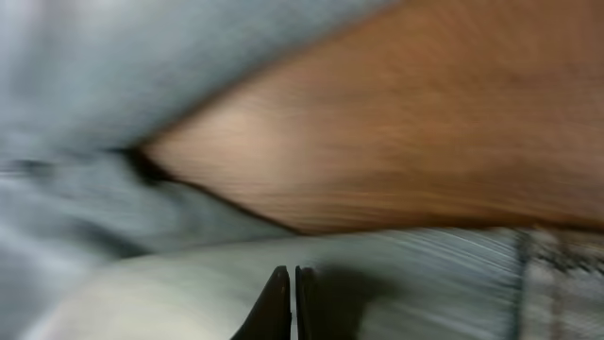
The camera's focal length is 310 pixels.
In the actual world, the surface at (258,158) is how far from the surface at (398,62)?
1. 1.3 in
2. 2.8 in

2

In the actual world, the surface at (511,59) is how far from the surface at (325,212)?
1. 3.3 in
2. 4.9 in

1

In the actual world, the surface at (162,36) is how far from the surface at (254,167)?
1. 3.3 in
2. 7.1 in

1

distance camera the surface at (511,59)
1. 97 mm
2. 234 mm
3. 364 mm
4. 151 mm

1

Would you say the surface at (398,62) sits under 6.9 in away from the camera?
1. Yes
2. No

1

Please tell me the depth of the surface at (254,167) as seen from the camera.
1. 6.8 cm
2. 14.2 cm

2

